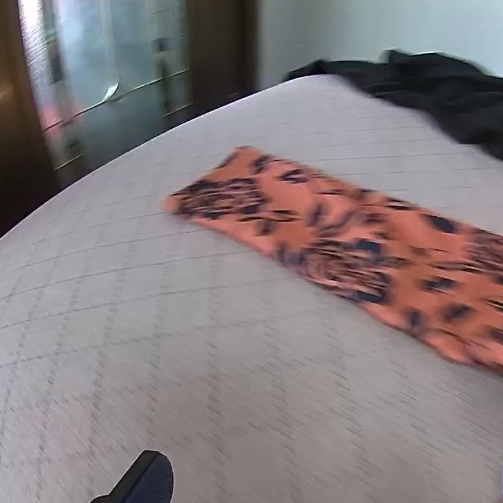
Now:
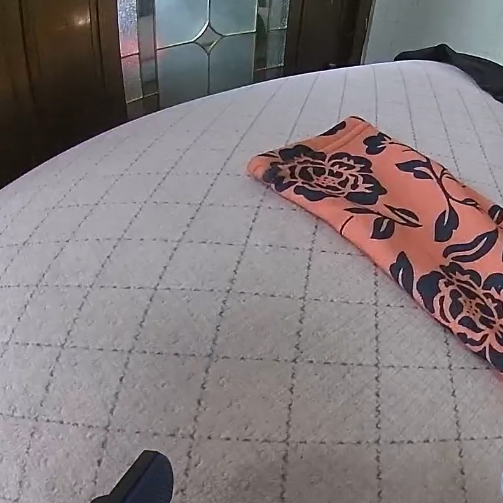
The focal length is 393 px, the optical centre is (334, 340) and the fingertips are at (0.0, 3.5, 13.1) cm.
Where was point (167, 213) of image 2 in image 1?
[111, 253]
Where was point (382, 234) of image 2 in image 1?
[267, 231]
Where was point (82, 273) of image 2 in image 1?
[60, 305]
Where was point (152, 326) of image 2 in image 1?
[116, 327]
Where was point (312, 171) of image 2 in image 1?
[213, 198]
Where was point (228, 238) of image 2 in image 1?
[158, 259]
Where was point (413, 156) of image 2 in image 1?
[291, 167]
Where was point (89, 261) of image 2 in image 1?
[63, 296]
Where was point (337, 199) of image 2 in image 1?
[233, 214]
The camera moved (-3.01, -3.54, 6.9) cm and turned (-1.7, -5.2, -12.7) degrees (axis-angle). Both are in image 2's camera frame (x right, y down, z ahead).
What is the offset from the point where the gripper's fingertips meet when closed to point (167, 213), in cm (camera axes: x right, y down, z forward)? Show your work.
In image 1: (111, 253)
Lens distortion: too large to triangulate
Estimated depth ~ 19.9 cm
Right of the camera ~ -9.4 cm
Down from the camera ~ -7.1 cm
From the fingertips = (right, down, depth) - fingertips = (-9.4, -7.1, 19.9) - (0.0, 3.5, 13.1) = (-9.4, -10.6, 6.8) cm
Would the fingertips close on that exact spot? no
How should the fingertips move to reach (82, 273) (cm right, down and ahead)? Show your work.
In image 1: (60, 305)
Lens distortion: too large to triangulate
Estimated depth ~ 16.7 cm
Right of the camera ~ -12.7 cm
Down from the camera ~ -3.4 cm
From the fingertips = (right, down, depth) - fingertips = (-12.7, -3.4, 16.7) - (0.0, 3.5, 13.1) = (-12.7, -6.9, 3.6) cm
Would the fingertips close on that exact spot? no
